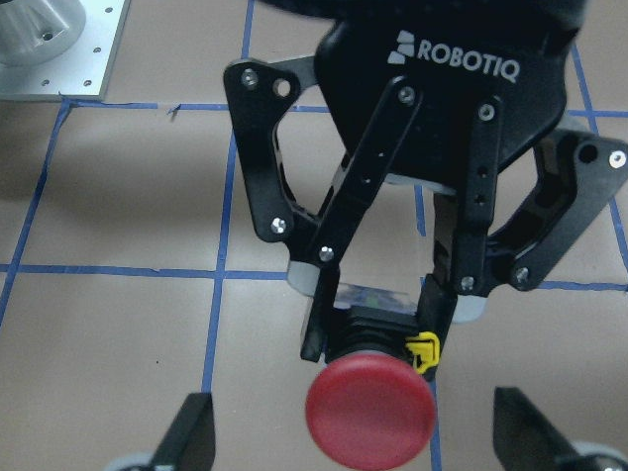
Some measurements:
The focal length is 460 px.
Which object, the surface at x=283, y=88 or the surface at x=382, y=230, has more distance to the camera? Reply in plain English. Between the surface at x=283, y=88 and the surface at x=382, y=230, the one lying at greater depth is the surface at x=382, y=230.
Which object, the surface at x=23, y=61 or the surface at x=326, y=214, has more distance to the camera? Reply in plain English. Between the surface at x=23, y=61 and the surface at x=326, y=214, the one lying at greater depth is the surface at x=23, y=61.
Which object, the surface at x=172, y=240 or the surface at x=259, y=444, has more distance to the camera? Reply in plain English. Between the surface at x=172, y=240 and the surface at x=259, y=444, the one lying at greater depth is the surface at x=172, y=240.
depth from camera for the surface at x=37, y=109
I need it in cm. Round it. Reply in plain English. The surface at x=37, y=109 appears at a camera distance of 64 centimeters.
